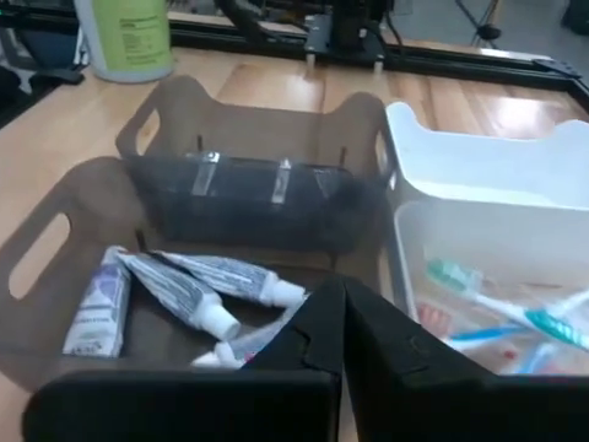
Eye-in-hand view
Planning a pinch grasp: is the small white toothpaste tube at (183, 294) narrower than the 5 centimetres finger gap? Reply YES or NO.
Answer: YES.
